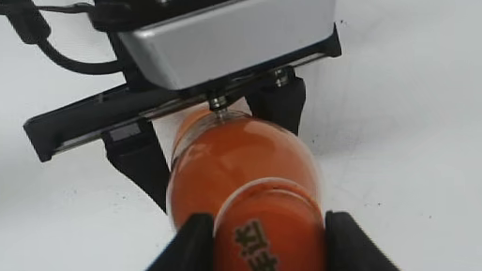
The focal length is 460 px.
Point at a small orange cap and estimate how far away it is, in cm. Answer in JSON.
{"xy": [269, 236], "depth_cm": 10.4}
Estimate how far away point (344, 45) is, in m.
0.355
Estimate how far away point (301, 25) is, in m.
0.153
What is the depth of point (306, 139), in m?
0.358
